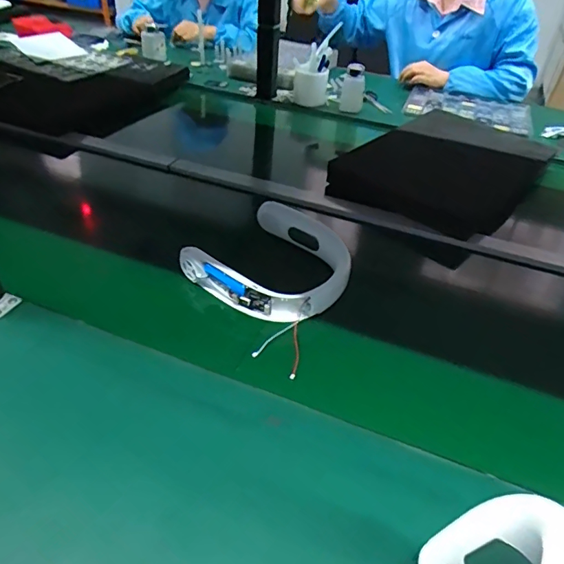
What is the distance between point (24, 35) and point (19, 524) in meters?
1.29

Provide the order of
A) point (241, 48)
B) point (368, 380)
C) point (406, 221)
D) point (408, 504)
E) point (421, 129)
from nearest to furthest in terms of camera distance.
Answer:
point (408, 504) < point (368, 380) < point (406, 221) < point (421, 129) < point (241, 48)

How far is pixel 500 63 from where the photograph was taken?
52.24 inches

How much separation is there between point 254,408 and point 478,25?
1309 mm

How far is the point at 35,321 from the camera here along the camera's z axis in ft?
1.88

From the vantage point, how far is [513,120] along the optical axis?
1215mm

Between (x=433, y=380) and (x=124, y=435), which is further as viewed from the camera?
(x=433, y=380)

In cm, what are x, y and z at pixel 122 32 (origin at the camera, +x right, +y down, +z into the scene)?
(-50.9, -79.7, 149.7)

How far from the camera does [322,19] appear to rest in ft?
4.74

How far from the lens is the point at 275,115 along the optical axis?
1239 millimetres

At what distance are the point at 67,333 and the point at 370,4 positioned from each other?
1.43 metres

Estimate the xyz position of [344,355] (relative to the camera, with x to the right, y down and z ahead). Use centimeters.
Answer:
(7.7, 9.0, 57.8)

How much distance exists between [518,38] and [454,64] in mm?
170

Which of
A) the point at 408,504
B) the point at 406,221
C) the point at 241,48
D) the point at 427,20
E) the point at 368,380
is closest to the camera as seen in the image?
the point at 408,504

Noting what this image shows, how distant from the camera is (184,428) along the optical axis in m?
0.48

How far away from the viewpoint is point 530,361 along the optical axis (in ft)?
2.82

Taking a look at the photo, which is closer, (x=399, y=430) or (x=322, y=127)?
(x=399, y=430)

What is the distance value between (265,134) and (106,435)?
3.204 ft

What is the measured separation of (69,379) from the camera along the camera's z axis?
50.7 cm

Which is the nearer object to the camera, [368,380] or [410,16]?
[368,380]

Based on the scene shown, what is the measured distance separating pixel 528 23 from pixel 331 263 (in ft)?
3.58

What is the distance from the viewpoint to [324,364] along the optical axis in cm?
57.5

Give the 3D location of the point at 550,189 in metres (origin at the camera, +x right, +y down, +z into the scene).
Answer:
(0.633, -0.218, 1.104)
